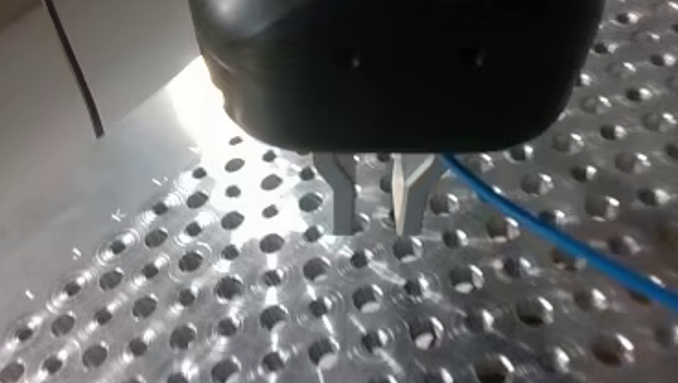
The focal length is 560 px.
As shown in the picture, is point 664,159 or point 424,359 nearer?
point 424,359

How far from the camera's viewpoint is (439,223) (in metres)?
0.173

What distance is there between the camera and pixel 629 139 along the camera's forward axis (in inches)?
6.96

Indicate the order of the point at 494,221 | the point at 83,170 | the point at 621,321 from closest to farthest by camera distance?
the point at 621,321 → the point at 494,221 → the point at 83,170

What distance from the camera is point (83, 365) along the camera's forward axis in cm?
16.9

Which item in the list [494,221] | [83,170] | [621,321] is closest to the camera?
[621,321]

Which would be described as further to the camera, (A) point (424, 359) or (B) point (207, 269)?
(B) point (207, 269)

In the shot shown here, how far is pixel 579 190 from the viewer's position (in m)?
0.169

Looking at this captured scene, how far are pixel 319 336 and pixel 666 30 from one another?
0.545 ft

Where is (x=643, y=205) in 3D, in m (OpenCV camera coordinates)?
(0.086, 0.004, 0.160)

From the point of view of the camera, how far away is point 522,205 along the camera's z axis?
17.0 cm

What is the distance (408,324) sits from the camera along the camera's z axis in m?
0.153

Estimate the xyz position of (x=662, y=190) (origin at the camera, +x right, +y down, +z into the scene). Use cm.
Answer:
(9.3, 0.0, 16.2)

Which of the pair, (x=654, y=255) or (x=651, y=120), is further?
(x=651, y=120)

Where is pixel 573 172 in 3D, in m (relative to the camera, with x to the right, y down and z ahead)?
(0.072, -0.006, 0.174)

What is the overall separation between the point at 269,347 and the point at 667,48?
0.558 ft

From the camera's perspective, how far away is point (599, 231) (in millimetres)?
158

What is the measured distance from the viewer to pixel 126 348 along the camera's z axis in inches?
6.67

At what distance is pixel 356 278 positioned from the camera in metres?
0.167

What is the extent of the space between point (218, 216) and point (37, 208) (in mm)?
83

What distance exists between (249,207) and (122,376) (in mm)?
67
